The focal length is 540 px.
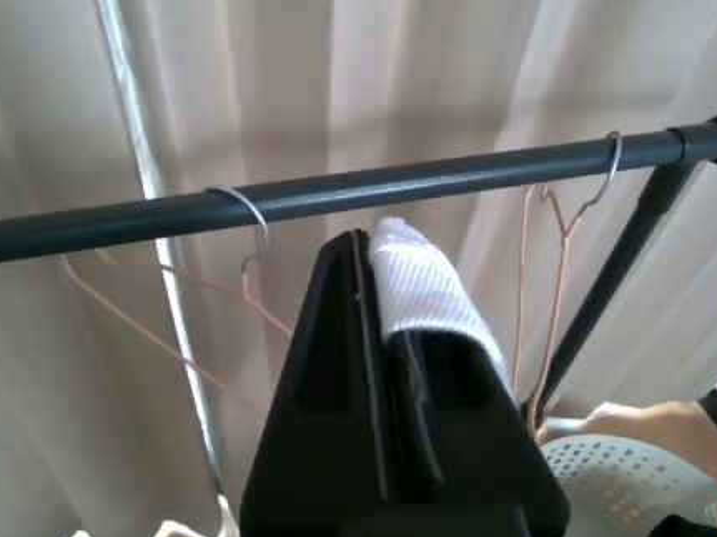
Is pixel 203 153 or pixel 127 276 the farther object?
pixel 127 276

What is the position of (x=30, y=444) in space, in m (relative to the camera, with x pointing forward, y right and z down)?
(0.842, -0.529, 0.285)

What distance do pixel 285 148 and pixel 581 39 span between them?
36.4cm

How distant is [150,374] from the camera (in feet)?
2.701

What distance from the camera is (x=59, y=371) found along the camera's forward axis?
75.1 centimetres

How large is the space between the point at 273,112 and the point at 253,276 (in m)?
0.275

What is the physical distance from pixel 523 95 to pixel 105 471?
0.941 m

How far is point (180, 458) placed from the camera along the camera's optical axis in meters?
1.029

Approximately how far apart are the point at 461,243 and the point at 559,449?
2.344 feet

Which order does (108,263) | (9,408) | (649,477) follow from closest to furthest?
(108,263), (9,408), (649,477)

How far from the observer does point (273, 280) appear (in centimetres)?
77.1

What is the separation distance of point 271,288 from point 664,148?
1.797 ft

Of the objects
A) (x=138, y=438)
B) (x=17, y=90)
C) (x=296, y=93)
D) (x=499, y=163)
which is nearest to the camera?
(x=499, y=163)

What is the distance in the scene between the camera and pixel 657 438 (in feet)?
5.215

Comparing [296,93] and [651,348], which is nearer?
[296,93]

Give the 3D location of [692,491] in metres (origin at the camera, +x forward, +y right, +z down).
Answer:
(1.168, 0.700, 0.469)

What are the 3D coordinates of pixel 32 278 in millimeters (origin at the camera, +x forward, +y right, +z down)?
(623, -388, 12)

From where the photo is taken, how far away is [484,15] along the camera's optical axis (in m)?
0.553

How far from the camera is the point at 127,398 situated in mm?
864

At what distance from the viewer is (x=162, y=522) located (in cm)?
125.3

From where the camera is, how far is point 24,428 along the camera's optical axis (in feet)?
2.639

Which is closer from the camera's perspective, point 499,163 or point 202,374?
point 499,163

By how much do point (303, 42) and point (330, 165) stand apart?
144mm
